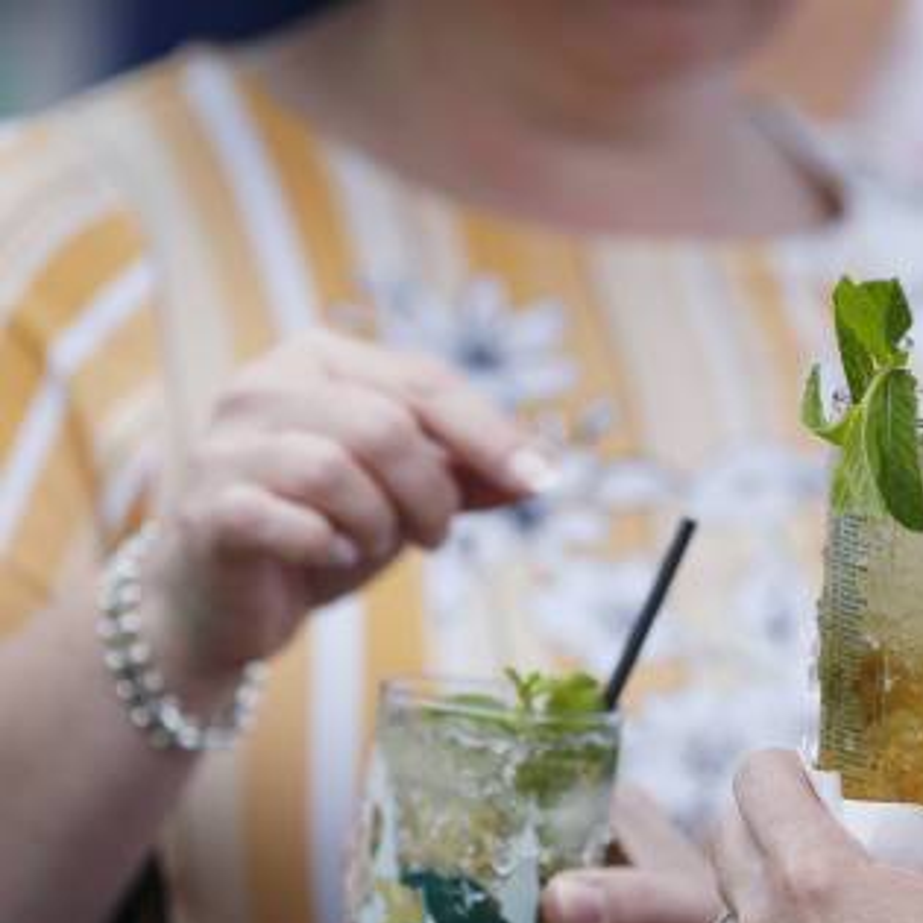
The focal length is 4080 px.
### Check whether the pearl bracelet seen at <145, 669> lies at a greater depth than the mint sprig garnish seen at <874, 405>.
yes

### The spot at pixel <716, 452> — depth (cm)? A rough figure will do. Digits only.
153

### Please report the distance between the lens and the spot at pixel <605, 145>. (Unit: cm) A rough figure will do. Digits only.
160

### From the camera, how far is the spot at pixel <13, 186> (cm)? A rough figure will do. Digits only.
144

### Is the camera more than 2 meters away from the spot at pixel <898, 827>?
no

